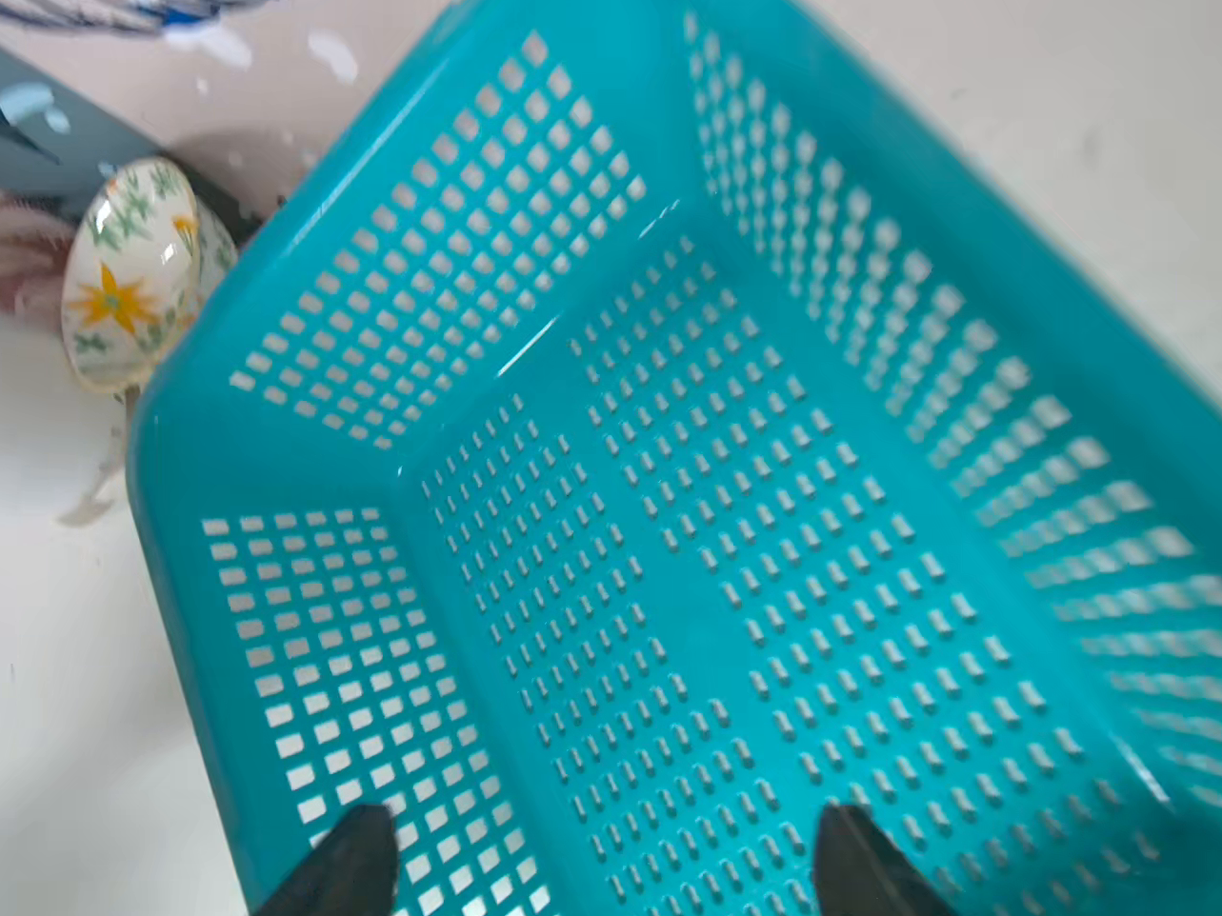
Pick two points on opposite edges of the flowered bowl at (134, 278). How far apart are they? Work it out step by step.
Real size ≈ 11.2 cm
Edge pixels: (72, 364), (194, 187)
Apparent size = √((194 − 72)² + (364 − 187)²) = 215 px
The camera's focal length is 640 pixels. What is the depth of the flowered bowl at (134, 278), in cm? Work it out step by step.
Depth = focal length × real size ÷ apparent size = 640 × 11.2 ÷ 215 = 33.3 cm
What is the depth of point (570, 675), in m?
0.265
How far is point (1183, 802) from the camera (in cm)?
18.2
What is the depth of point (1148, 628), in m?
0.159
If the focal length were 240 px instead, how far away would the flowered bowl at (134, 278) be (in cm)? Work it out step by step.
Depth = focal length × real size ÷ apparent size = 240 × 11.2 ÷ 215 = 12.5 cm
